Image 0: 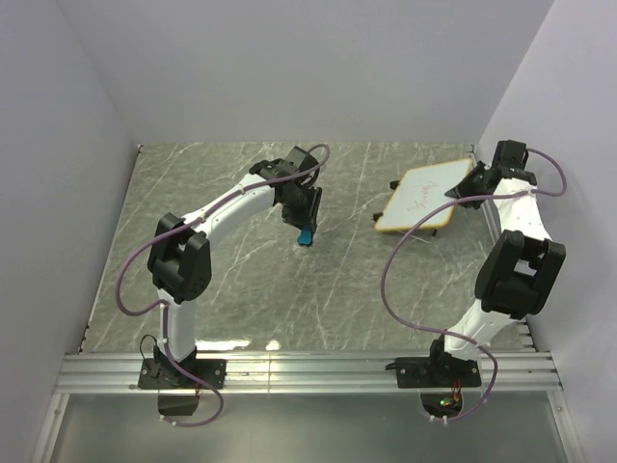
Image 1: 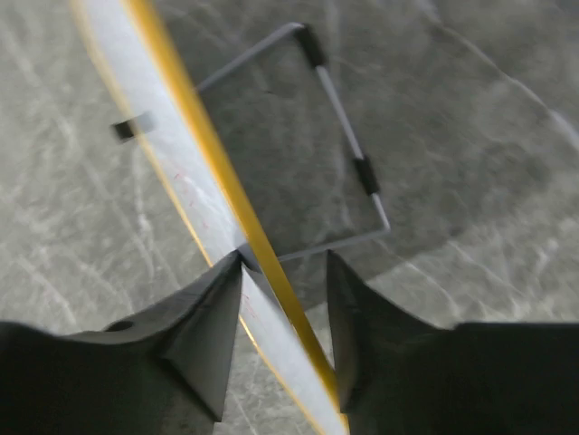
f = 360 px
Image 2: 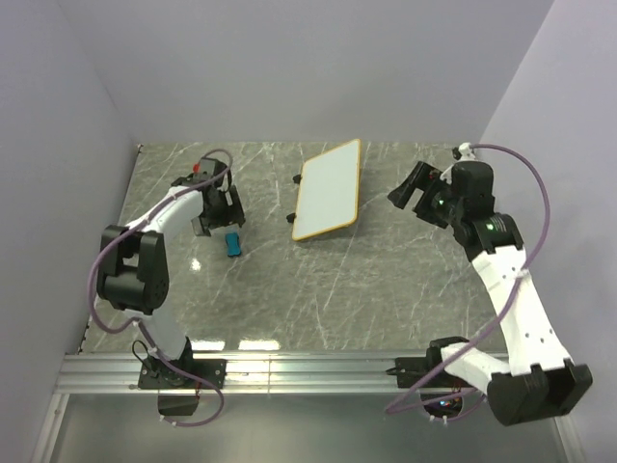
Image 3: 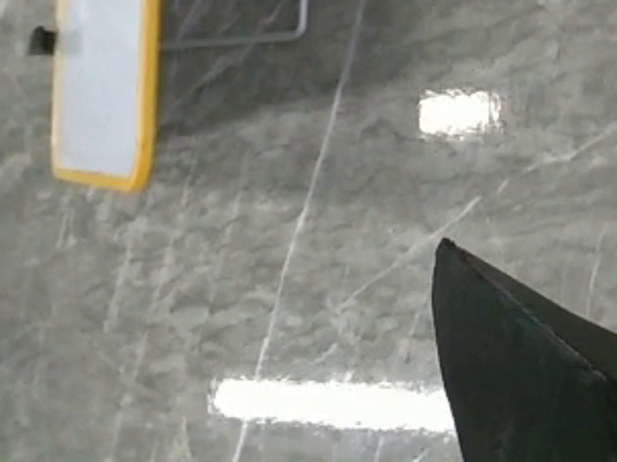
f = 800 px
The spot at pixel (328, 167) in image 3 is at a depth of 42.0 centimetres.
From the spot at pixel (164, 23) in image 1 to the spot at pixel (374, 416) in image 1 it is 28.9 centimetres.
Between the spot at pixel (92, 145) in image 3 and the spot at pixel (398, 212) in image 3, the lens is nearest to the spot at pixel (92, 145) in image 3.
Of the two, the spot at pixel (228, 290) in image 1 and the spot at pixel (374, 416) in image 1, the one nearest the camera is the spot at pixel (374, 416) in image 1.
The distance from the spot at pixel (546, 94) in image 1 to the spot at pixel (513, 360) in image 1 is 21.0 centimetres.
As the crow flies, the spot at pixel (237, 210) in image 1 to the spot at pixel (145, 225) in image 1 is 29.4 centimetres.
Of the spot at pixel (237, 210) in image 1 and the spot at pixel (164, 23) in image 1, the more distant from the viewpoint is the spot at pixel (164, 23) in image 1.
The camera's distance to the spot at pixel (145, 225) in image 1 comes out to 36.7 centimetres.
